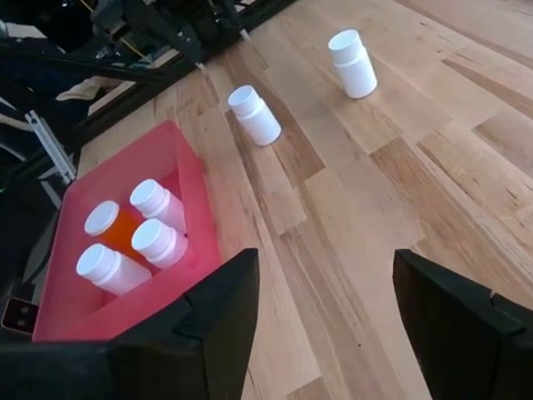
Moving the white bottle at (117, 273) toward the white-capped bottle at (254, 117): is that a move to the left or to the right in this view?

Right

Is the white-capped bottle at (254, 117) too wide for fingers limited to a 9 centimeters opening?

No

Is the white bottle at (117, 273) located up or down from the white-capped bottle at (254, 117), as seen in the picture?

Down

